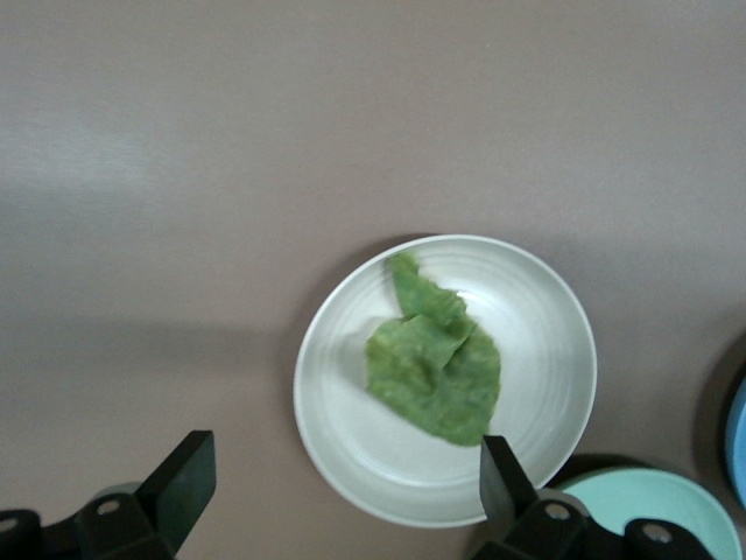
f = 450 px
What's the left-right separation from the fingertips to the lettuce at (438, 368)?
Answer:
It's 0.049 m right.
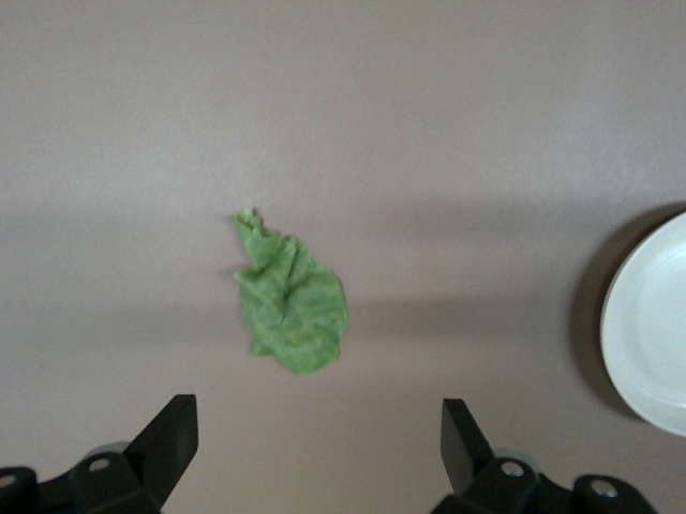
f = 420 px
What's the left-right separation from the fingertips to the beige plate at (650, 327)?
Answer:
It's 0.262 m right.
